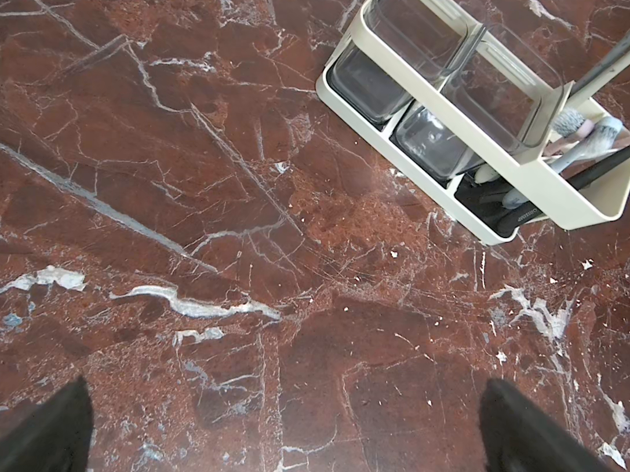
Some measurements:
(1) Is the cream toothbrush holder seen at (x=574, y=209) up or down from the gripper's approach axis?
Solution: down
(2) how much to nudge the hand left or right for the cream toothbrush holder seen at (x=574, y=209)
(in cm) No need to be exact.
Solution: 21 right
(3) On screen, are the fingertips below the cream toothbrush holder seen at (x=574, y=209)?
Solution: yes
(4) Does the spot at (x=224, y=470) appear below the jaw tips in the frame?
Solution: yes
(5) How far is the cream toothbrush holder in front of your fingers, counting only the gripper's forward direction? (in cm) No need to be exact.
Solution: 18
